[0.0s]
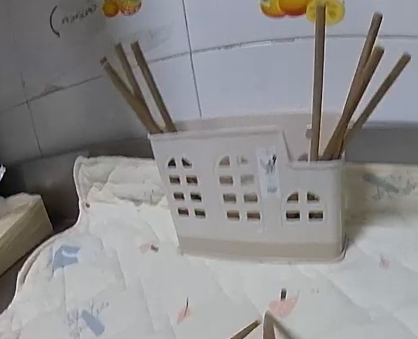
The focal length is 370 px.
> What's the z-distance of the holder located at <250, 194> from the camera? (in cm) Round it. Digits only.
36
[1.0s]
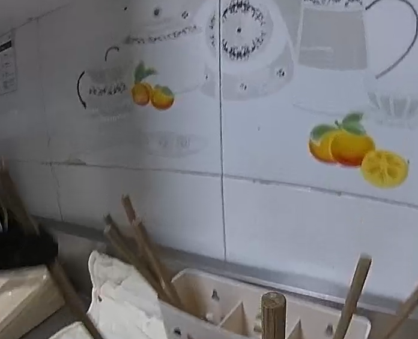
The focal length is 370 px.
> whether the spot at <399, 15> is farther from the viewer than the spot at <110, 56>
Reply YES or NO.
NO
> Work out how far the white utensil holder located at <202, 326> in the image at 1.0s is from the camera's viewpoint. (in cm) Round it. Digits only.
30
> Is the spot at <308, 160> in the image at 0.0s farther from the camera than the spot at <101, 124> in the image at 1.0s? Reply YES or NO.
NO
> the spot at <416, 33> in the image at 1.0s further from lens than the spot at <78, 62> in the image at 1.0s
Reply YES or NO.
NO
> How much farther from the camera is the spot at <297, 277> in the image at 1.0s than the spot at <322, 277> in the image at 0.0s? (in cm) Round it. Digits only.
7
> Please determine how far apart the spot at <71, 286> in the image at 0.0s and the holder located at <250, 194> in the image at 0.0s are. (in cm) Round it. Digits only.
24
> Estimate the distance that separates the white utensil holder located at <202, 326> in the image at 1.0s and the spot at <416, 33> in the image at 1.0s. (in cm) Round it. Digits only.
32
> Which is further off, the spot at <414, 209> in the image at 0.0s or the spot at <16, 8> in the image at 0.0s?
spot at <16, 8> in the image at 0.0s
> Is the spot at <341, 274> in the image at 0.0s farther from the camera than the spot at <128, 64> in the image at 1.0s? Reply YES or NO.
NO
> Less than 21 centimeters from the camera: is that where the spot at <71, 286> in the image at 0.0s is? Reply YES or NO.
NO
